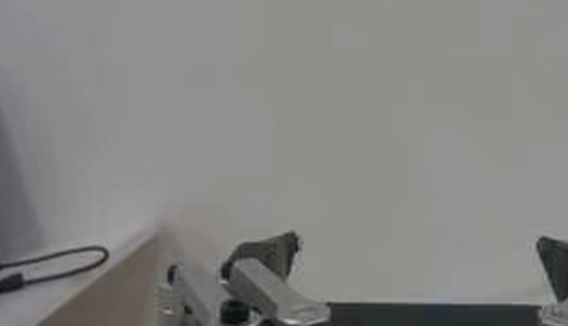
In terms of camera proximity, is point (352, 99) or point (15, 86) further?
point (15, 86)

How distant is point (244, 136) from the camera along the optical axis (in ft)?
2.408

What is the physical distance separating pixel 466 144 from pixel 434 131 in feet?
0.128

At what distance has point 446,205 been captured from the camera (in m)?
0.694

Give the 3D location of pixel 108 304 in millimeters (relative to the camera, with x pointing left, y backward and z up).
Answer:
(204, -808, -167)

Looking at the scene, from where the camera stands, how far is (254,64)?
28.19 inches

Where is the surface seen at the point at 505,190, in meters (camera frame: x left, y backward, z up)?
(-0.252, -0.675, -0.033)

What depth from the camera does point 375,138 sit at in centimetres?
69.9

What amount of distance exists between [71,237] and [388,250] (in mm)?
378

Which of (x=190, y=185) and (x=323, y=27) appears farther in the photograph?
(x=190, y=185)

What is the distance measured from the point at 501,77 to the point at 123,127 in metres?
0.445

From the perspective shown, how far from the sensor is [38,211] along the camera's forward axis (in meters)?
0.808

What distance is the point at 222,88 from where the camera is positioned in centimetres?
73.0

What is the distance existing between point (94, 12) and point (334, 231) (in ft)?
1.249

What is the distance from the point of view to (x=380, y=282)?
0.729m

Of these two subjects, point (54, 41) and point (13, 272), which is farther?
point (54, 41)

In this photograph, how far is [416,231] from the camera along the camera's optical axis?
70.8 cm

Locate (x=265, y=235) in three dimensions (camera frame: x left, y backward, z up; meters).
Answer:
(0.018, -0.749, -0.083)

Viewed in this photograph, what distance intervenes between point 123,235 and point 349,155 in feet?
0.859

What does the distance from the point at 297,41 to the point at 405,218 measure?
0.782 ft

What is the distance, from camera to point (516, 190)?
672 millimetres
